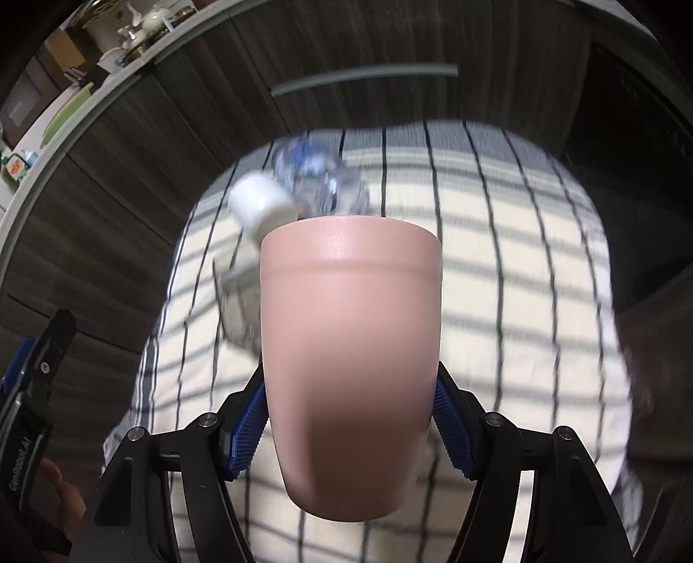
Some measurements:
Prompt: Range to the pink cup located at <351, 363>? No need to be exact.
Response: 78 millimetres

Prompt: Report the depth value at the checked cloth located at <519, 260>. No need to be exact.
Response: 229 millimetres

Prompt: Please compare the spot at <258, 163> and the spot at <417, 390> and say which is nearer to the camera.
Response: the spot at <417, 390>

Prompt: Tell me how far into the scene the spot at <344, 493> sits, measured from the camera. No need to be exact.
Response: 77 millimetres

Prompt: How far away does the spot at <523, 295> sit from the point where this was shot? No need to be exact.
Response: 216 millimetres

Prompt: I need the depth offset of the spot at <170, 233> relative to the spot at <384, 143>, please. No need to be exact.
Response: 467 millimetres

Prompt: Tell me the distance from the viewpoint to the spot at <419, 439>. No need to be exact.
Response: 87 millimetres

